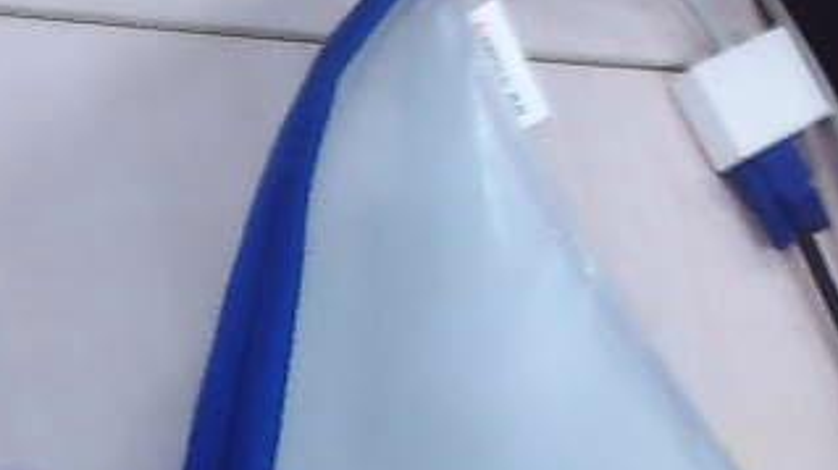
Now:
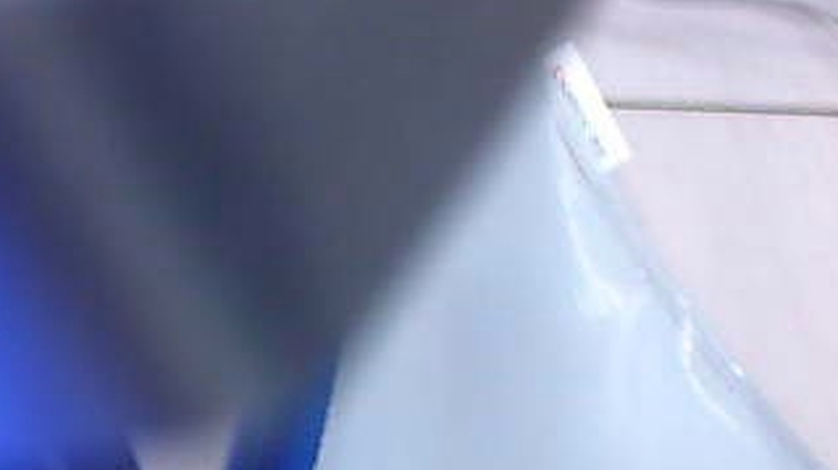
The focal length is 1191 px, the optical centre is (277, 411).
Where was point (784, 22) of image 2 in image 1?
out of view
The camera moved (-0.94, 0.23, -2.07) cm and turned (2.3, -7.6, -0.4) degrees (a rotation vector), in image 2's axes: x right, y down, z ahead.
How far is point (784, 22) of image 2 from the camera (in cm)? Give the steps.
Same point in image 1: out of view, so can't triangulate
Depth by eye ≈ 44.4 cm
